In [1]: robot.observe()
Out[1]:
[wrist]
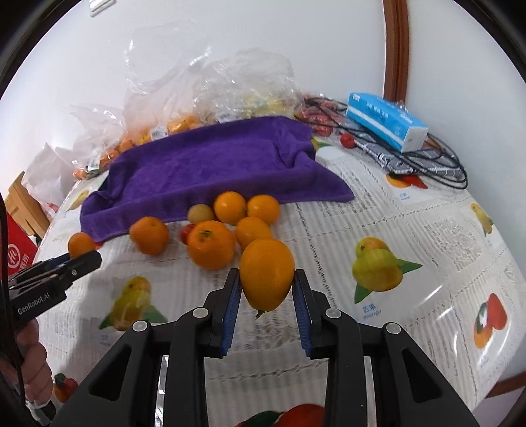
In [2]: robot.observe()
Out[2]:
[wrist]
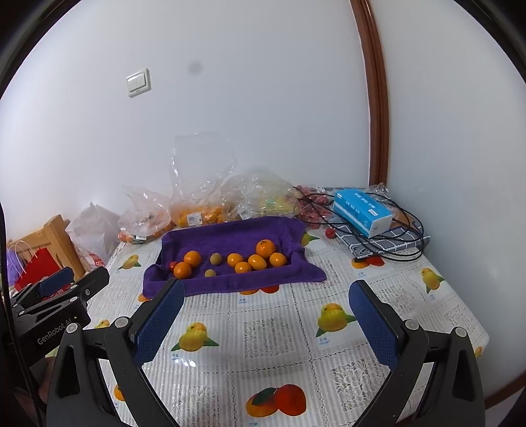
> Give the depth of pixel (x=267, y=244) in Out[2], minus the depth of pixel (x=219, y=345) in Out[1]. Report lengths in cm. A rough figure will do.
38
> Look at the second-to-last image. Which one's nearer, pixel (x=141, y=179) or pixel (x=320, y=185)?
pixel (x=320, y=185)
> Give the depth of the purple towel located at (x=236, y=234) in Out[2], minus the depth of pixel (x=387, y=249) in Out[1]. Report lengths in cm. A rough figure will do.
37
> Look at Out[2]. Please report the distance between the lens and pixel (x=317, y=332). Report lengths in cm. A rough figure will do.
29
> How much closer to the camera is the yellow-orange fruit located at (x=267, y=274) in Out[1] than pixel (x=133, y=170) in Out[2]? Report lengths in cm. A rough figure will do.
51
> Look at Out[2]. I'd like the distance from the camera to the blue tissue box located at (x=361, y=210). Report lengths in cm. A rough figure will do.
46
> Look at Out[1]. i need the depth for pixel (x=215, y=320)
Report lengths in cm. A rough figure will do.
7
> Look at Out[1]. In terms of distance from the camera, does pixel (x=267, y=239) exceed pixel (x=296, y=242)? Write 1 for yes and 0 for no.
0
